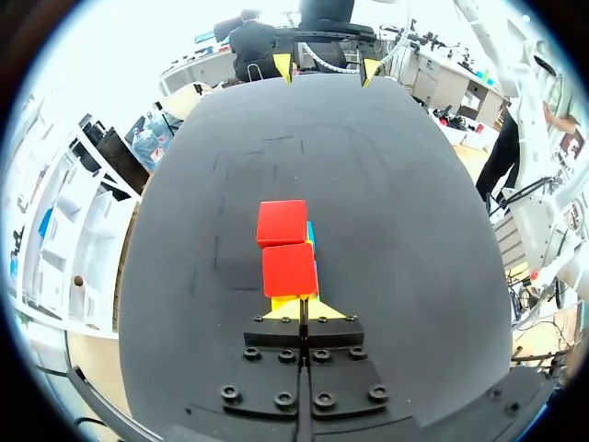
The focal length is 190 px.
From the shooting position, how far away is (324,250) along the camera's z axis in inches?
9.31

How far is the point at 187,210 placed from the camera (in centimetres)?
28.2

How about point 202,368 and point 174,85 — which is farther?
point 174,85

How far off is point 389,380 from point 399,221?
0.211m

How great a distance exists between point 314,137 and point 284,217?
26.5 centimetres

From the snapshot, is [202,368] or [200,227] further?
[200,227]

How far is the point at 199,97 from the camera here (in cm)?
105.2

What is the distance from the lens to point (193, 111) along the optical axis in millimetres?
461

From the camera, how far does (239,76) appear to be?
4.230ft

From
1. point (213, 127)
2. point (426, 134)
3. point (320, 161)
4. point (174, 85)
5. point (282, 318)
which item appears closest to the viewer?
point (282, 318)

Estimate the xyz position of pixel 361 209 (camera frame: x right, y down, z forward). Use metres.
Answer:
(0.080, -0.022, 0.259)

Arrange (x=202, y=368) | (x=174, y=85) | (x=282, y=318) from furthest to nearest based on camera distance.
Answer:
(x=174, y=85) → (x=202, y=368) → (x=282, y=318)

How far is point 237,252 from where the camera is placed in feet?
0.797

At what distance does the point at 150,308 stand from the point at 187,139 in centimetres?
38.6

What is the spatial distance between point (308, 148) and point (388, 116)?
0.736 ft

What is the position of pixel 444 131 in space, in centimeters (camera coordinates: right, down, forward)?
(127.2, -85.1, 125.6)

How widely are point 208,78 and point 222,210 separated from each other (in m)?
3.160

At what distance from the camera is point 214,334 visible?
0.638 feet

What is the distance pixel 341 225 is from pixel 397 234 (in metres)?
0.077

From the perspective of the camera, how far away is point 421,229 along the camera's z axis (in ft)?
0.781

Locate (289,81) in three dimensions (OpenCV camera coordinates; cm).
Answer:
(-1.6, -16.4, 17.7)

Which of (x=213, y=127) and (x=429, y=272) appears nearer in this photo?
(x=429, y=272)

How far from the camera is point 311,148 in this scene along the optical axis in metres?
0.321
